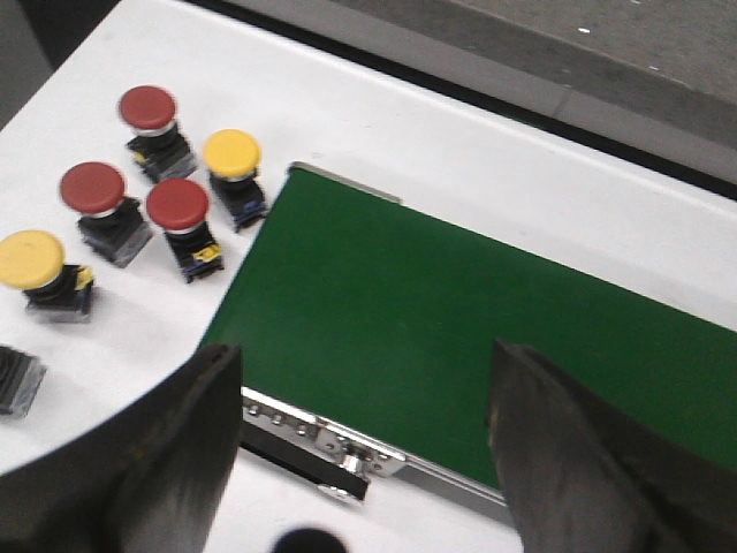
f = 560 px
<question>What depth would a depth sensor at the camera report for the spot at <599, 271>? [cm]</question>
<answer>45.1 cm.</answer>
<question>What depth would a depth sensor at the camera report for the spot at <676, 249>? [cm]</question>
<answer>47.3 cm.</answer>
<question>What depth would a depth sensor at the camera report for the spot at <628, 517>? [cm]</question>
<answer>6.9 cm.</answer>
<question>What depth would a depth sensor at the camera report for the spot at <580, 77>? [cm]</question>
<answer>45.7 cm.</answer>
